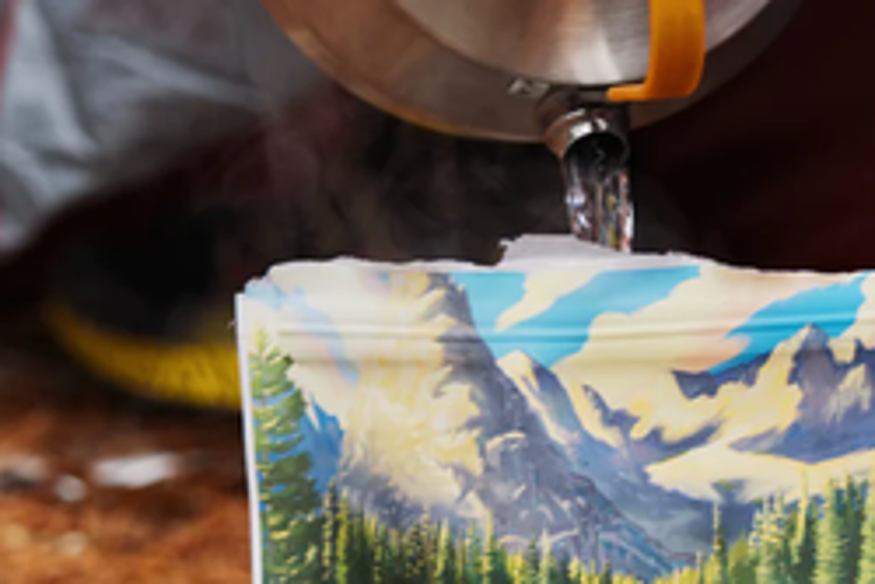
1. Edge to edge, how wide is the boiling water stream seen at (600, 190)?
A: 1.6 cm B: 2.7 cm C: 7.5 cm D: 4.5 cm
A
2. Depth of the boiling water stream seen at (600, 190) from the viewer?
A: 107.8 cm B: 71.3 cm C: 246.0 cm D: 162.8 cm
B
